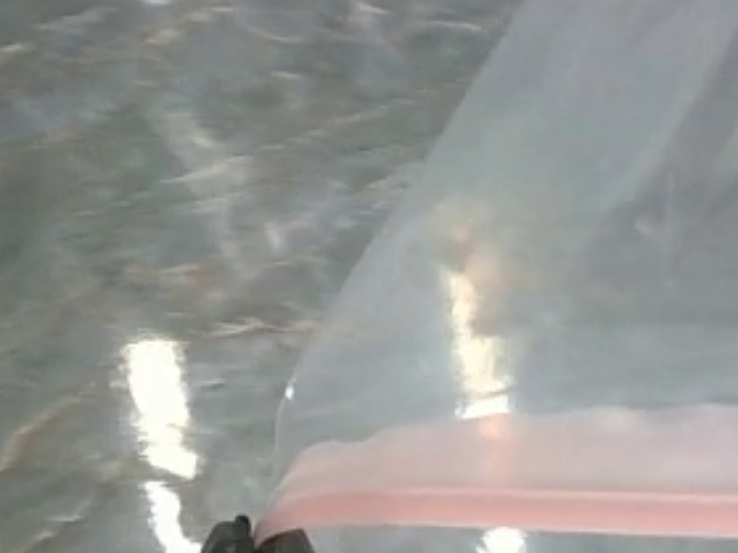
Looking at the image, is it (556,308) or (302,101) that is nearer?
(302,101)

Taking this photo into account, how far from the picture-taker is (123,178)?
0.247 metres

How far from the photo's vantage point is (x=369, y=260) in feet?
0.954

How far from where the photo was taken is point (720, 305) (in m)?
0.346

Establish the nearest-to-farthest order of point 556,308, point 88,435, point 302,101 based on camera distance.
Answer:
point 88,435
point 302,101
point 556,308

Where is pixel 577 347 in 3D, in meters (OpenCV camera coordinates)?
(0.063, 0.022, 0.322)

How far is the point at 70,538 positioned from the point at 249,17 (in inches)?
5.31

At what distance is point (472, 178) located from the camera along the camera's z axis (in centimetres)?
30.7

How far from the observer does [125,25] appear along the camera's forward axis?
24.8cm

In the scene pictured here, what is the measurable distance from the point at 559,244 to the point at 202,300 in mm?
117

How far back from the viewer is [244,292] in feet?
0.863

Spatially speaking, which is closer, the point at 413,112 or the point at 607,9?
the point at 413,112

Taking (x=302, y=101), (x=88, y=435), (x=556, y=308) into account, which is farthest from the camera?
(x=556, y=308)

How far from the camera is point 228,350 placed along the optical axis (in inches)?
10.27

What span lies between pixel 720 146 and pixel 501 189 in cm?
8.0

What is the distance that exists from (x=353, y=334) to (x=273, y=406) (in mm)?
35

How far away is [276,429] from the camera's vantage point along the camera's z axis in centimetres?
27.0

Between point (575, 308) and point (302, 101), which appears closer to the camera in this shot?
point (302, 101)

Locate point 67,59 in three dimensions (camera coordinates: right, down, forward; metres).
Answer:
(-0.069, -0.050, 0.241)

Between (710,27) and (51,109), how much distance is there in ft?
0.679

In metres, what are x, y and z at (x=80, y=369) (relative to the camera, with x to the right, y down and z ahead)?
(-0.069, 0.022, 0.242)

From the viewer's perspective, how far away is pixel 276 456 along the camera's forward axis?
0.271 metres

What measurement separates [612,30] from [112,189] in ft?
0.530
